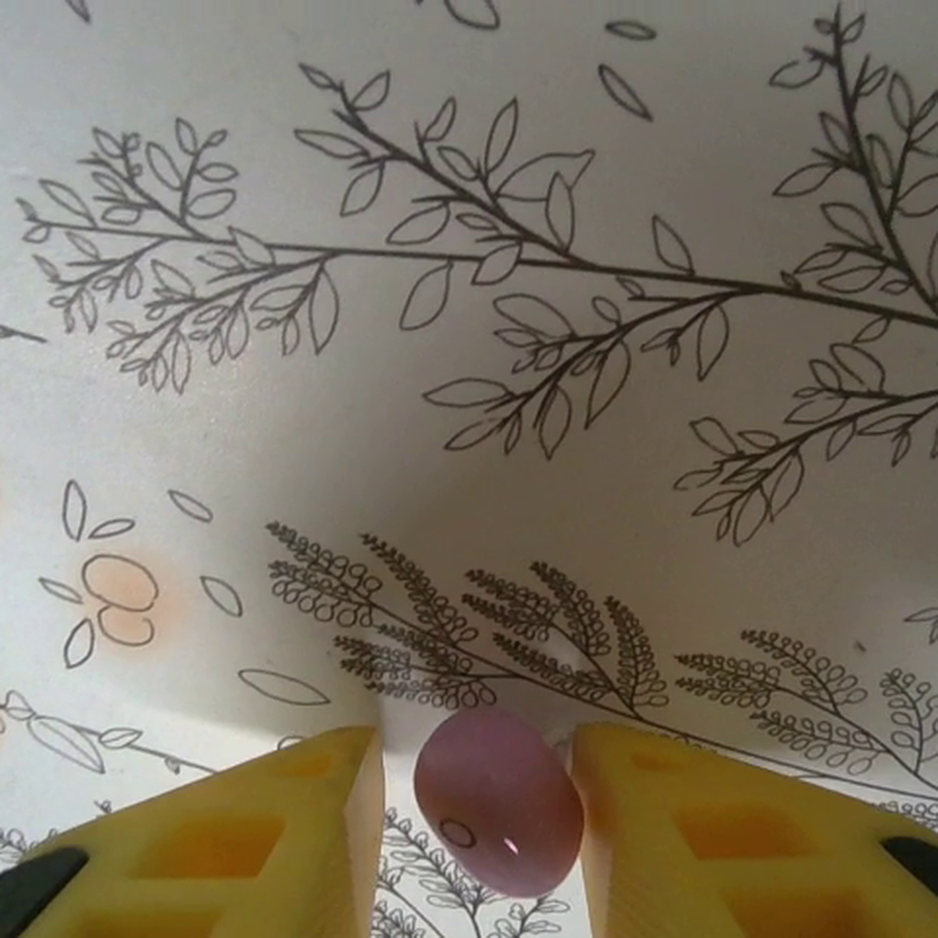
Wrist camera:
<question>Guess how far the pink earbud is from the lens. Measure in cm. Round it. Leave out the unit.</question>
<answer>8</answer>
<question>Is the width of the pink earbud above 4 centimetres? Write 1 for yes and 0 for no.</question>
<answer>0</answer>
